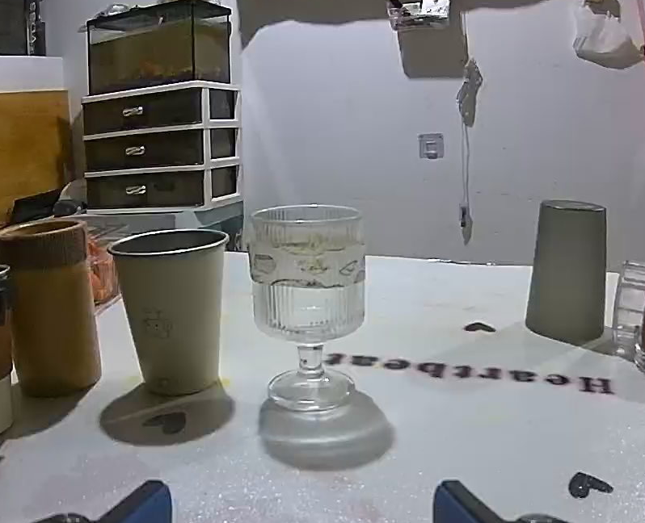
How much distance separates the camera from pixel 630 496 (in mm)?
262

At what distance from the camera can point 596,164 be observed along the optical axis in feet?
3.976

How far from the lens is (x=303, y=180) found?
1.446 metres

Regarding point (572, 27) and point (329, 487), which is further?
point (572, 27)

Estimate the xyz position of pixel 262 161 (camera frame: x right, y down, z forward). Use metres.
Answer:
(-0.147, -0.250, 1.471)

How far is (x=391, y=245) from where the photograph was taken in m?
1.412

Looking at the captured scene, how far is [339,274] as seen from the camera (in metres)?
0.357

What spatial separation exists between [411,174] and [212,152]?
1.482 feet

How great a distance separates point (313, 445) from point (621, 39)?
1.186 meters

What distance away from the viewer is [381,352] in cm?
47.3

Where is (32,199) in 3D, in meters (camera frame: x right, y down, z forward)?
(-0.760, -0.182, 1.459)

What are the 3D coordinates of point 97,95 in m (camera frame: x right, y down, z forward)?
(-0.527, -0.407, 1.327)

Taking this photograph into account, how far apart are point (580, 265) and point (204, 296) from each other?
31.1 centimetres

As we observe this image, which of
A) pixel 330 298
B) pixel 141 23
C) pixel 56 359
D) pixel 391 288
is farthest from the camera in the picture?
pixel 141 23

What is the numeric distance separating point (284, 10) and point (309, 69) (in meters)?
0.161

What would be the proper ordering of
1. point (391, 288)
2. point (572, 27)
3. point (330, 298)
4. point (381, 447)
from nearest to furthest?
point (381, 447) → point (330, 298) → point (391, 288) → point (572, 27)

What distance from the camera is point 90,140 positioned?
4.438ft

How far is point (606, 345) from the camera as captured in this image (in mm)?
471

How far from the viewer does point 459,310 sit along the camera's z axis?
573 millimetres

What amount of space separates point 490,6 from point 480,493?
119.1 centimetres

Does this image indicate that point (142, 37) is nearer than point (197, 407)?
No

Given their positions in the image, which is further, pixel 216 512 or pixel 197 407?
pixel 197 407

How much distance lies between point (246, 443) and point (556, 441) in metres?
0.184
